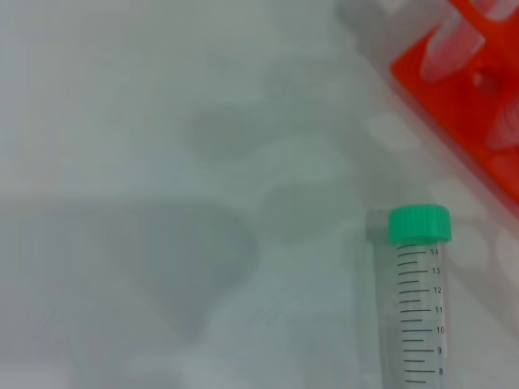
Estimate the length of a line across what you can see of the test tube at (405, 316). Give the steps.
Real size ~ 2.3 cm
Edge pixels: (379, 317), (448, 316)
Size in pixels = sqrt((448 - 379)**2 + (317 - 316)**2) = 69 px
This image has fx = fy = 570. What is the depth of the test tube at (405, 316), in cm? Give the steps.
Depth = focal length * real size / size in pixels = 570 * 2.3 / 69 = 19.0 cm
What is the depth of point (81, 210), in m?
0.181
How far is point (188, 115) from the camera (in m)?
0.199
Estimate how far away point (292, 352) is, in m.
0.185
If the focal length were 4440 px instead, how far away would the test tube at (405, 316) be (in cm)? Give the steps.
Depth = focal length * real size / size in pixels = 4440 * 2.3 / 69 = 148.0 cm
